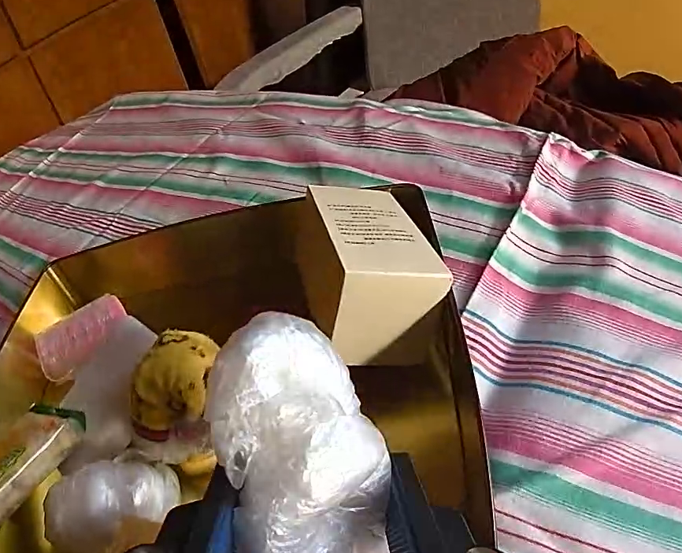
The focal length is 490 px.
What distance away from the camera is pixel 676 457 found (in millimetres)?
184

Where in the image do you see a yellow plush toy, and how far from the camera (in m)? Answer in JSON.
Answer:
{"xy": [173, 379], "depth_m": 0.191}

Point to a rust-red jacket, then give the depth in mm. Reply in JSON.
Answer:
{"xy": [669, 119], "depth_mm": 408}

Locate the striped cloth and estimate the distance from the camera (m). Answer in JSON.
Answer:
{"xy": [669, 340], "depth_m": 0.232}

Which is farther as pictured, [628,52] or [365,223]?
[628,52]

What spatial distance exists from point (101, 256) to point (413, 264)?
0.752ft

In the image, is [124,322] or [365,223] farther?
[124,322]

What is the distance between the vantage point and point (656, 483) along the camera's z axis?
178 mm

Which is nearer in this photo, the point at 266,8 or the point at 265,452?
the point at 265,452

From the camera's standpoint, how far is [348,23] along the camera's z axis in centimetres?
91.3

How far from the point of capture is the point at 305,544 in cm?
9.2

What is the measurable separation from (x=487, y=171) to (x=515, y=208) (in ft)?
0.17

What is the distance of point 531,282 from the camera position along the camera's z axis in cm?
28.8

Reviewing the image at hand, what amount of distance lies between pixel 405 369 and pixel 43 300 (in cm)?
25.8

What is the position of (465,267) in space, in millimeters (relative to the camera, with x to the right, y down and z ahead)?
(77, -7, 296)

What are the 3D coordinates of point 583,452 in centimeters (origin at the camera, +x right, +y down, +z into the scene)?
(11.5, 7.8, 19.5)

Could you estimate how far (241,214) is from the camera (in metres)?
0.30

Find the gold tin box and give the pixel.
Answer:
[465,388]

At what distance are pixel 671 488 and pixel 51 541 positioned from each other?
30.0 centimetres

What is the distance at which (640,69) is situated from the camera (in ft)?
2.27

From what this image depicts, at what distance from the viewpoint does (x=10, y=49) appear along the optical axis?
2.430 feet
